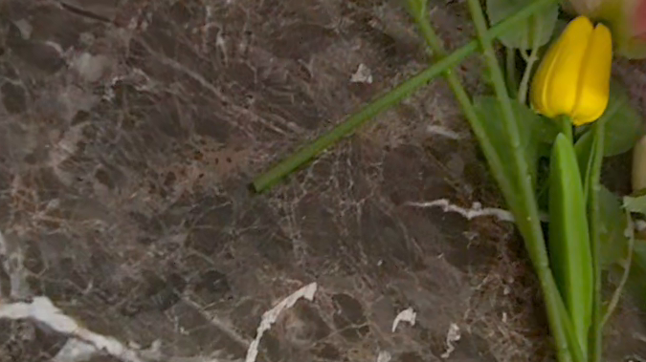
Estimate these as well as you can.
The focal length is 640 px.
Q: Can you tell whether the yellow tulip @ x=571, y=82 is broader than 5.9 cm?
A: No.
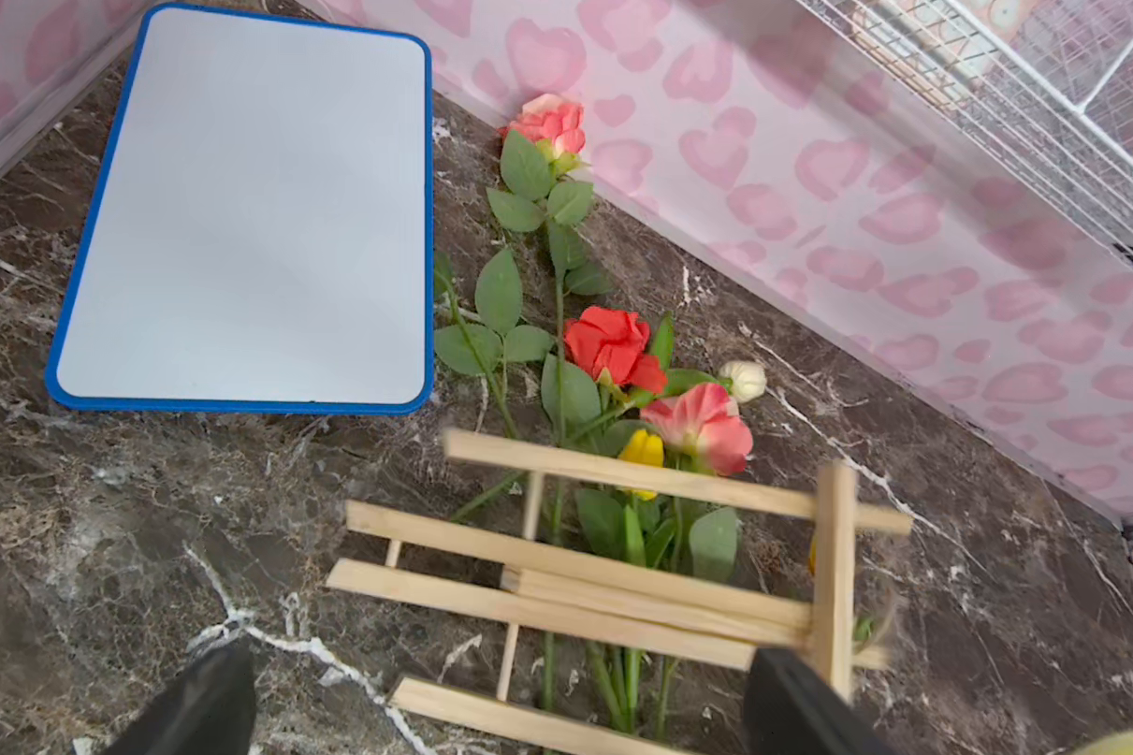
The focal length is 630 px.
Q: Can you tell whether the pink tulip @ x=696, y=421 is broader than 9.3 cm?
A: No.
